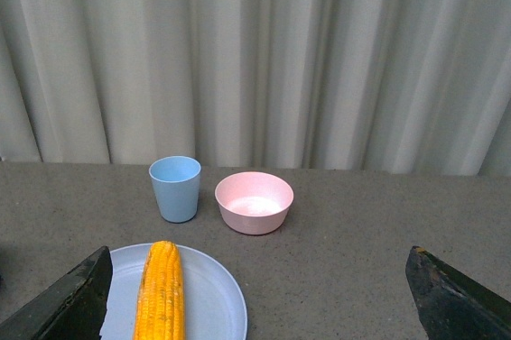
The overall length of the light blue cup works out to 10.6 cm.
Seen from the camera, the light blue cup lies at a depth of 53.2 cm.
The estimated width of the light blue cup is 6.7 cm.
